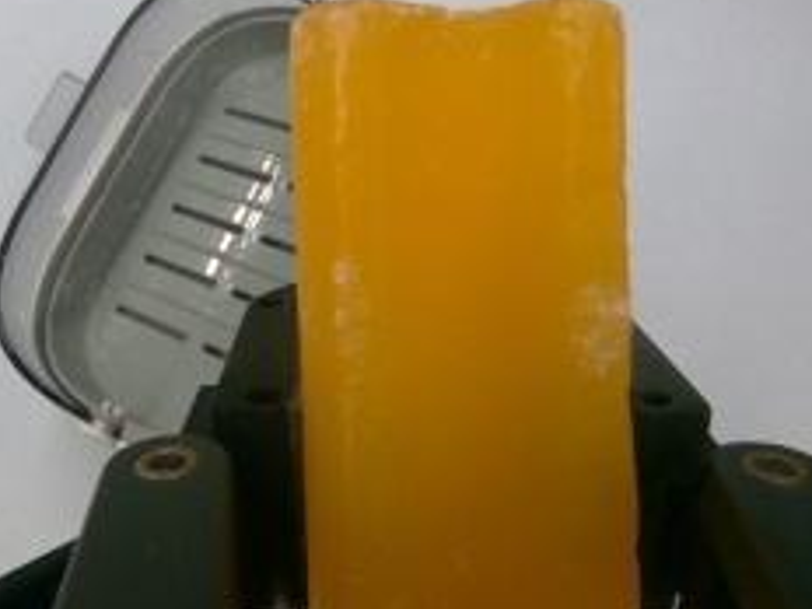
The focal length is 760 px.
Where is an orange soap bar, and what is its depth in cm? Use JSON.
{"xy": [463, 404], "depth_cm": 7.7}
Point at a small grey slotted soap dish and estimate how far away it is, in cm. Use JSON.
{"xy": [145, 264], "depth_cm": 20.2}
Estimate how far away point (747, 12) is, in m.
0.252
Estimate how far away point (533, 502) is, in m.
0.077
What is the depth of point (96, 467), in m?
0.233
